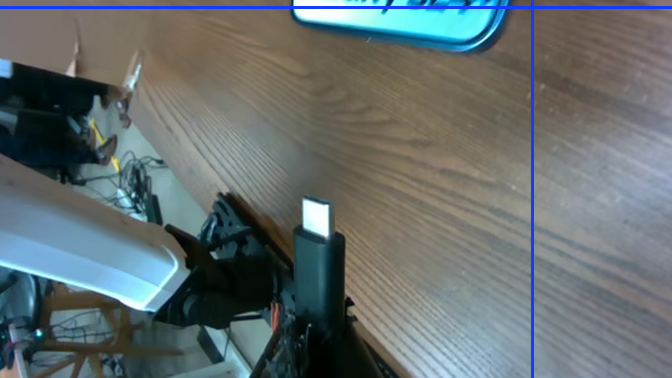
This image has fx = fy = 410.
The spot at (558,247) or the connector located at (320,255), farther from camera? the spot at (558,247)
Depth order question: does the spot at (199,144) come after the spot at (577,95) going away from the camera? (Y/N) Y
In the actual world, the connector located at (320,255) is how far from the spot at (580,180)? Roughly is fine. roughly 277 mm
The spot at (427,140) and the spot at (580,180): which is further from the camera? the spot at (427,140)
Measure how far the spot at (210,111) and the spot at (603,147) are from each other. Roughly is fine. roughly 511 mm
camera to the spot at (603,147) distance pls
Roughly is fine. roughly 286 mm
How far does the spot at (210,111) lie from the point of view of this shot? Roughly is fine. roughly 615 mm
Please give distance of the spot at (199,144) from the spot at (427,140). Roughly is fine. roughly 396 mm
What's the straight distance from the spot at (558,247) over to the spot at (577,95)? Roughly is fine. roughly 113 mm
